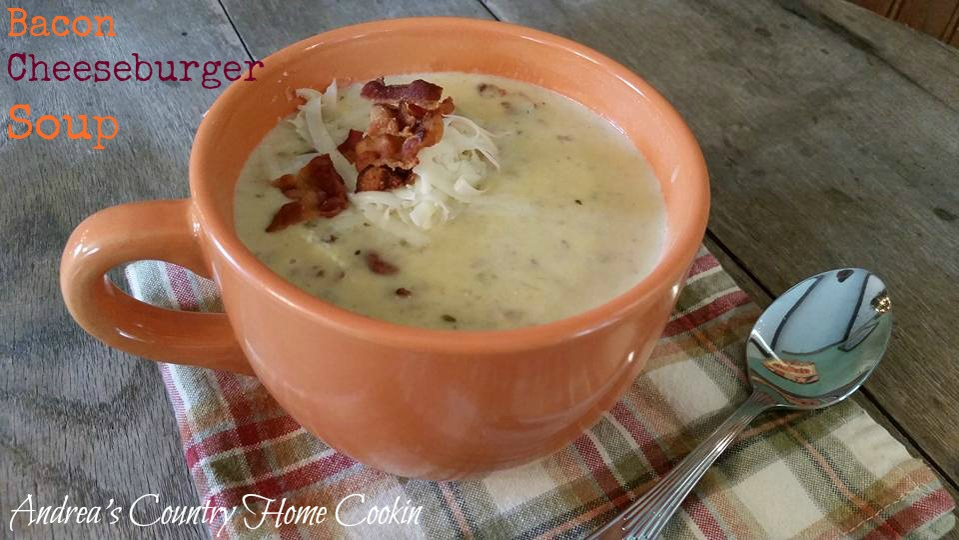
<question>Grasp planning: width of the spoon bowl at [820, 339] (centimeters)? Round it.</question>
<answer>5</answer>
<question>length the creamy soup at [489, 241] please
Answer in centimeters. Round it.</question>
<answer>11</answer>
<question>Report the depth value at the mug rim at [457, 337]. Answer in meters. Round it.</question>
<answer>0.27</answer>
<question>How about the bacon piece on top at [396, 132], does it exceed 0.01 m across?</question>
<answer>Yes.</answer>
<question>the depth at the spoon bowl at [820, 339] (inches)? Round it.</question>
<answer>15</answer>
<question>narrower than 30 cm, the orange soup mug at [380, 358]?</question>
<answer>Yes.</answer>
